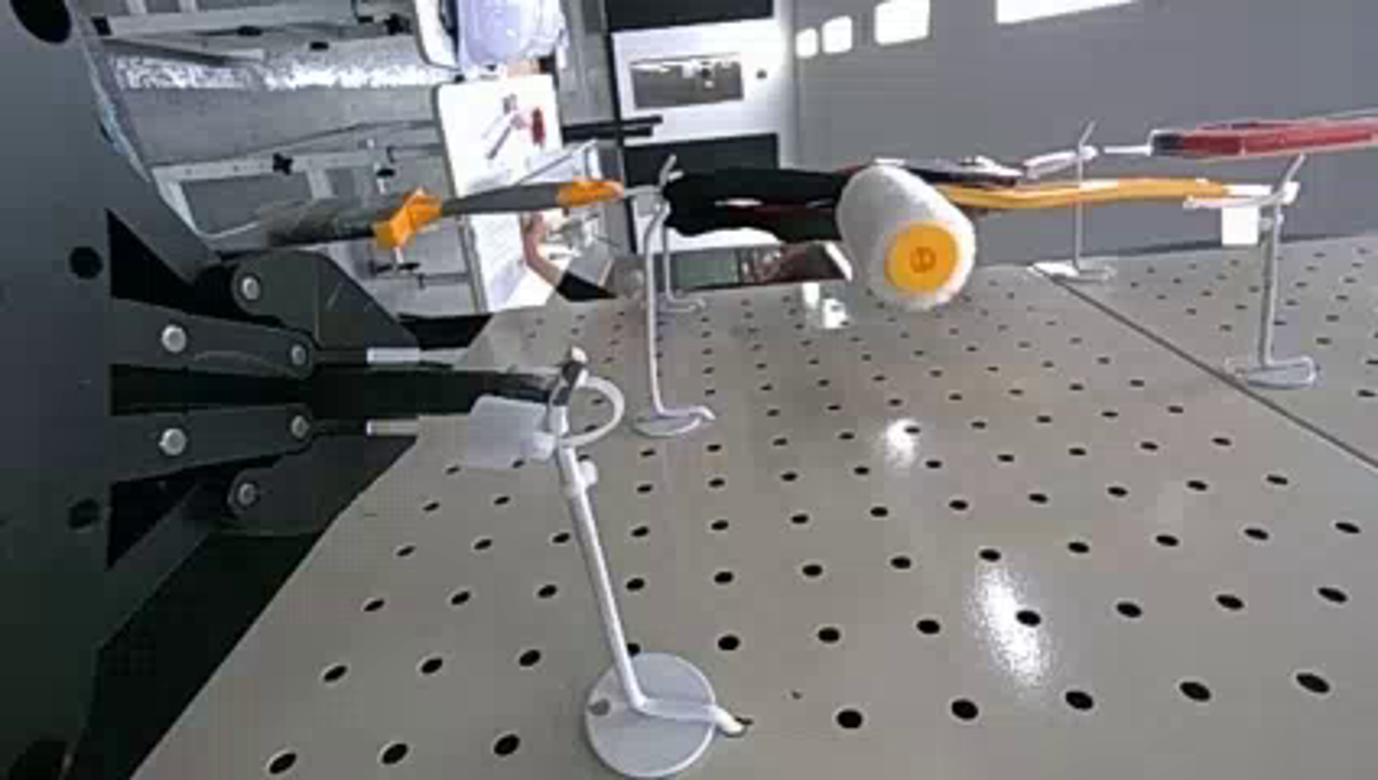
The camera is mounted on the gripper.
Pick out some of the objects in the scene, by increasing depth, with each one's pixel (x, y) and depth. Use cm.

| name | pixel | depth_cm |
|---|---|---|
| white metal hook | [654, 713] | 17.9 |
| white paint roller | [914, 248] | 23.2 |
| white metal hook | [1269, 372] | 32.3 |
| white metal hook | [658, 420] | 33.1 |
| red tool | [1314, 134] | 41.0 |

